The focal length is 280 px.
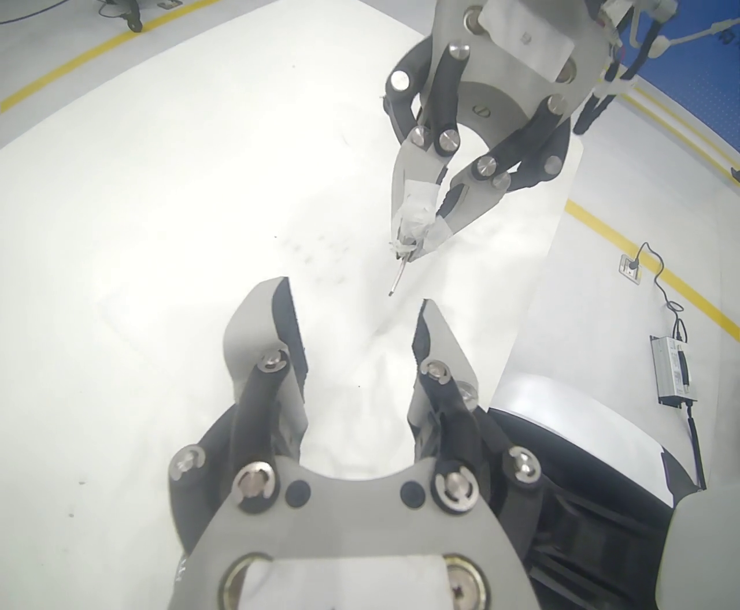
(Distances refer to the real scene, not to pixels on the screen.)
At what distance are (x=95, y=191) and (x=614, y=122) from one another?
276.7 cm

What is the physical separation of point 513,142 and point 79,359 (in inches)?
13.24

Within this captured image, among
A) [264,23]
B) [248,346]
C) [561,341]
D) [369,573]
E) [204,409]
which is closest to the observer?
[369,573]

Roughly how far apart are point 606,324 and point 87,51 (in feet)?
9.629

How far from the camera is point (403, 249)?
0.418ft

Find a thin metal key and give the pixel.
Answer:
(398, 276)

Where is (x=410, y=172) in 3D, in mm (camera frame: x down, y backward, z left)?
(-59, -121, -23)

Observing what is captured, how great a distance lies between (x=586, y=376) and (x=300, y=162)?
1241mm

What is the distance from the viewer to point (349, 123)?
0.365 metres

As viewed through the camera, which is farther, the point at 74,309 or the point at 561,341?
the point at 561,341

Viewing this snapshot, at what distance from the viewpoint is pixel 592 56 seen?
0.103m

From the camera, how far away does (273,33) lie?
40.7 cm

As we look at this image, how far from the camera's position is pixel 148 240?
260 mm

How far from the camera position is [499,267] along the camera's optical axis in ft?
1.093

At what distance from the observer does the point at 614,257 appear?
49.68 inches

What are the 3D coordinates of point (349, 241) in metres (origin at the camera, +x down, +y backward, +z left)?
(-0.069, -0.300, 0.010)

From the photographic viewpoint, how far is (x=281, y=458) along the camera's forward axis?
0.071 metres

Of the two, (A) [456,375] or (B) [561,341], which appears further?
(B) [561,341]
